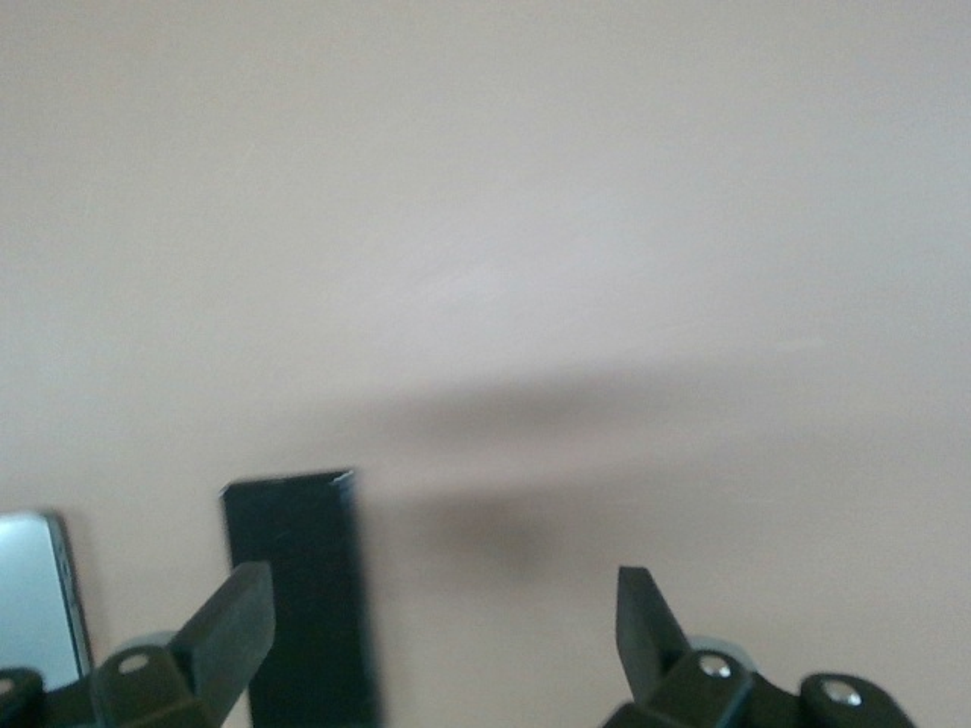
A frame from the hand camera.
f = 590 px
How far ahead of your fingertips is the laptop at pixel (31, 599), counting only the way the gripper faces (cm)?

That'd be 14.4 cm.

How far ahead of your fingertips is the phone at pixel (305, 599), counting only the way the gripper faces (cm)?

That'd be 14.2 cm.

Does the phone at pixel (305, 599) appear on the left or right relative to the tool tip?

Looks like left.

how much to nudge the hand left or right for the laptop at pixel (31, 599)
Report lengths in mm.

From here, 235 mm to the left.

